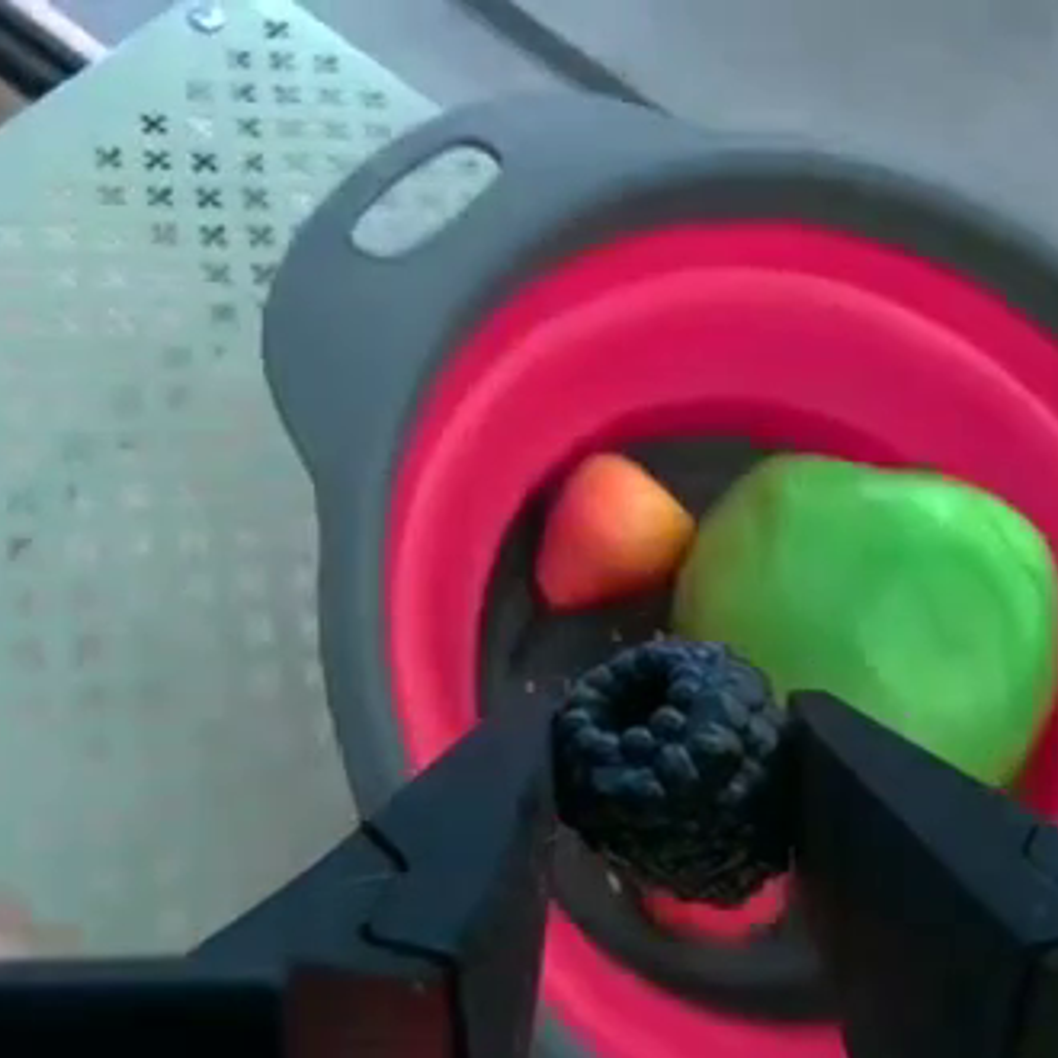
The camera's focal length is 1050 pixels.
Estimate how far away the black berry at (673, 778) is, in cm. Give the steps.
True span ≈ 2.3 cm
Opposite edges: (673, 642), (673, 896)
Span in pixels = 896 − 642 = 254 px
Distance from the camera = focal length × true span / span in pixels = 1050 × 2.3 / 254 = 9.5 cm
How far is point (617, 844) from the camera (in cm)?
9.2
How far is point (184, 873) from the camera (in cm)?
20.2
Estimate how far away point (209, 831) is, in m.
0.206
